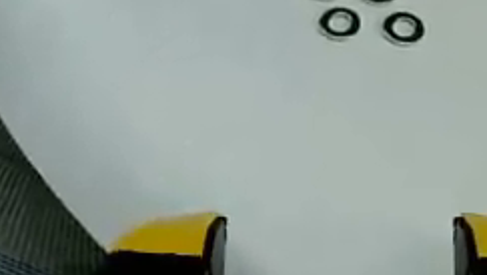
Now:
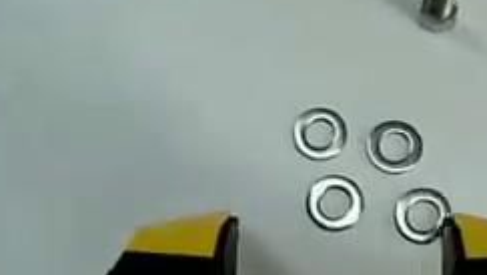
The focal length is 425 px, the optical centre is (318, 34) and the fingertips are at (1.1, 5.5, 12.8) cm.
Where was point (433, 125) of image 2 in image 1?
out of view
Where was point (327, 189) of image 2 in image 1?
[332, 15]
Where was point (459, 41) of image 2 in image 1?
out of view
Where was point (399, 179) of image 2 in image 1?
[384, 9]
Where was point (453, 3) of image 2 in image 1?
out of view
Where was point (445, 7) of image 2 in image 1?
out of view
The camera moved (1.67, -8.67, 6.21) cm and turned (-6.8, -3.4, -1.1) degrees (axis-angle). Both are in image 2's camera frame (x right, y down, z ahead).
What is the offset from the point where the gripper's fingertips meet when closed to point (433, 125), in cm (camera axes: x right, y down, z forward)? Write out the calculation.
Match in image 1: out of view, so can't triangulate
Depth ≈ 15.0 cm
Right of the camera ≈ 4.2 cm
Down from the camera ≈ 3.4 cm
From the fingertips = (right, down, depth) − fingertips = (4.2, 3.4, 15.0) − (1.1, 5.5, 12.8) = (3.1, -2.1, 2.2) cm
Between the fingers? no
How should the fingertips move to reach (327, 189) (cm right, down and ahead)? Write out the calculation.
Match in image 1: (332, 15)
Lens distortion: small
With the camera's turn undone = (332, 15) rotated by (6.8, 3.4, 1.1) degrees = (359, -36)
Parallax in y = -36 − 189 = -225 px
Pixels from centre = -36 − 34 = -70 px
Depth = (focal length × move down − pixels from centre × move ahead) ÷ parallax = (425 × (-8.67) − (-70) × 6.21) ÷ (-225) = (-3684.75 − (-434.7)) ÷ (-225) = -3250.05 ÷ (-225) = 14.4 cm
Right of the camera ≈ 0.3 cm
Down from the camera ≈ 5.5 cm
From the fingertips = (right, down, depth) − fingertips = (0.3, 5.5, 14.4) − (1.1, 5.5, 12.8) = (-0.8, 0.0, 1.6) cm
Between the fingers? no
